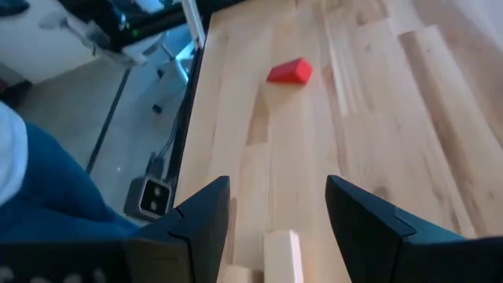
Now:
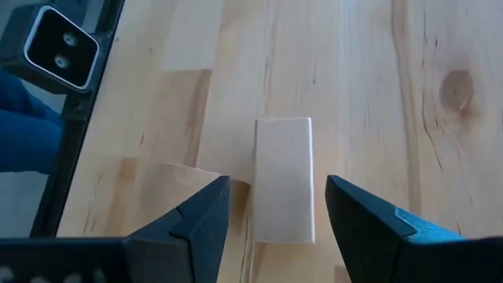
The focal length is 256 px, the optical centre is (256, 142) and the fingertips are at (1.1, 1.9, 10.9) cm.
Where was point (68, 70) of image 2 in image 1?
[156, 209]
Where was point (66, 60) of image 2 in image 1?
[155, 204]
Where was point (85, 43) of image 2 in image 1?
[163, 190]
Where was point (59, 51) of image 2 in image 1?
[152, 199]
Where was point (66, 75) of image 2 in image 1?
[155, 212]
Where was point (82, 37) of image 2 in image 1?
[162, 187]
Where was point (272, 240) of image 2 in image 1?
out of view
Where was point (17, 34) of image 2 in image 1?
[135, 196]
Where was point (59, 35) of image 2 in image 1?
[153, 190]
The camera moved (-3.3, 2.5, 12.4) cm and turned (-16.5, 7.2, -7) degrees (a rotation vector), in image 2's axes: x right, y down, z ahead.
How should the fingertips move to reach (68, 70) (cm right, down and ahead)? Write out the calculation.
Match in image 1: (156, 209)
Lens distortion: small
Corrected for the turn = (156, 209) rotated by (16.5, -7.2, 7) degrees = (117, 121)
Shift in y = 121 - 70 = 51 px
Pixels from centre = 121 - 142 = -21 px
Depth = (focal length * move down - pixels from centre * move ahead) / shift = (256 * 2.5 - (-21) * 12.4) / 51 = (640 - (-260.4)) / 51 = 900.4 / 51 = 17.7 cm
Right of the camera ~ -13.2 cm
Down from the camera ~ -5.0 cm
From the fingertips = (right, down, depth) - fingertips = (-13.2, -5.0, 17.7) - (1.1, 1.9, 10.9) = (-14.3, -6.9, 6.8) cm
Between the fingers? no
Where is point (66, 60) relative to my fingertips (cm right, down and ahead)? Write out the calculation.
Match in image 1: (155, 204)
Lens distortion: small
Corrected for the turn = (155, 204) rotated by (16.5, -7.2, 7) degrees = (116, 115)
Shift in y = 115 - 60 = 55 px
Pixels from centre = 115 - 142 = -27 px
Depth = (focal length * move down - pixels from centre * move ahead) / shift = (256 * 2.5 - (-27) * 12.4) / 55 = (640 - (-334.8)) / 55 = 974.8 / 55 = 17.7 cm
Right of the camera ~ -13.4 cm
Down from the camera ~ -5.8 cm
From the fingertips = (right, down, depth) - fingertips = (-13.4, -5.8, 17.7) - (1.1, 1.9, 10.9) = (-14.5, -7.7, 6.8) cm
Between the fingers? no
